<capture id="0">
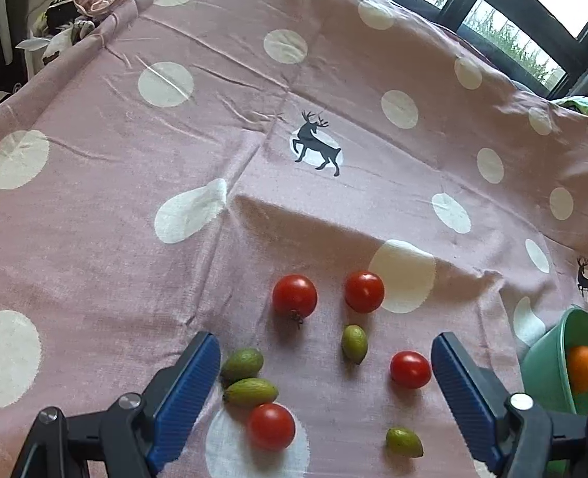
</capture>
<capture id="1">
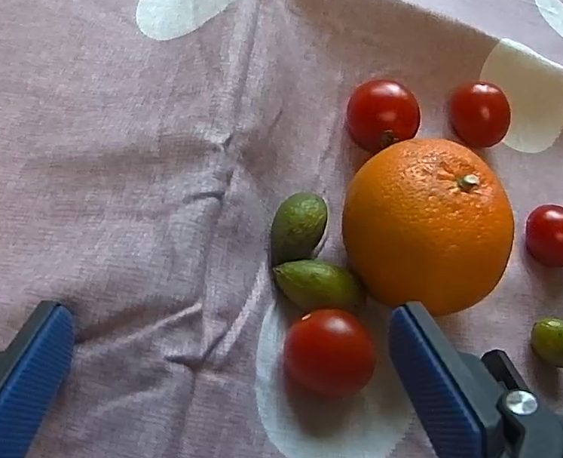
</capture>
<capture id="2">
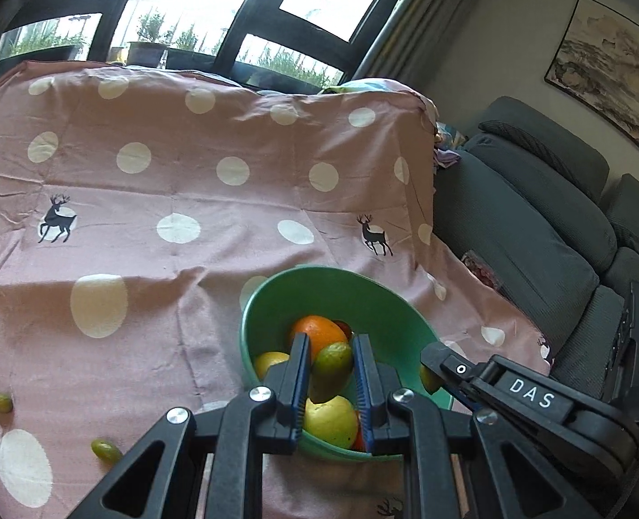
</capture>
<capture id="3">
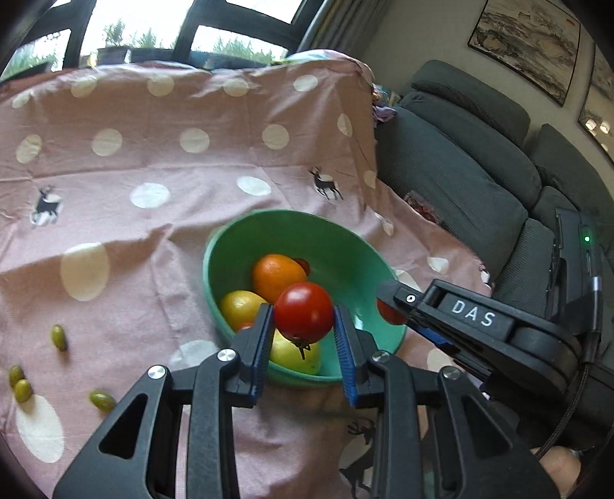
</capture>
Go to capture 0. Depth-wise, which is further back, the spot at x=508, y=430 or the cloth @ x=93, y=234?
That would be the cloth @ x=93, y=234.
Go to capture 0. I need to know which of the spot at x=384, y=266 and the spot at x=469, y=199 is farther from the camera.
the spot at x=469, y=199
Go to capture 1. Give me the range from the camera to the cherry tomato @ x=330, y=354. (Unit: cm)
Roughly 13.0 centimetres from the viewpoint.
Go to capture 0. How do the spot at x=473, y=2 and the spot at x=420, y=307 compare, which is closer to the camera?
The spot at x=420, y=307 is the nearer one.
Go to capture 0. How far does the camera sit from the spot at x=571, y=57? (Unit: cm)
The spot at x=571, y=57 sits about 78.4 centimetres away.
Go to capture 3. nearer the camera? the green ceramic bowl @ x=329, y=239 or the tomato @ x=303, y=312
The tomato is closer.
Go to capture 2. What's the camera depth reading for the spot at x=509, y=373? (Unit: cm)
The camera is 7.4 centimetres from the spot at x=509, y=373.
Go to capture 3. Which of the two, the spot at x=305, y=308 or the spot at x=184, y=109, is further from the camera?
The more distant is the spot at x=184, y=109.
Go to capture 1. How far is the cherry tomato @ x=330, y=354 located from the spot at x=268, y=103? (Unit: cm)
roughly 9.2 centimetres
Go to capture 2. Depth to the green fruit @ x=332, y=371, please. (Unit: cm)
I'd estimate 11.8 centimetres.
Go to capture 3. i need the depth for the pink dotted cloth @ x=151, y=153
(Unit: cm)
Around 35.9 centimetres.
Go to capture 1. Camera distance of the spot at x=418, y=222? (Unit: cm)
Roughly 13.3 centimetres.
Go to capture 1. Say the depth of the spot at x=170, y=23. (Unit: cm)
Around 18.9 centimetres.
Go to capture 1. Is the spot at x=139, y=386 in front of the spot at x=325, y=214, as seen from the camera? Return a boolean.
True
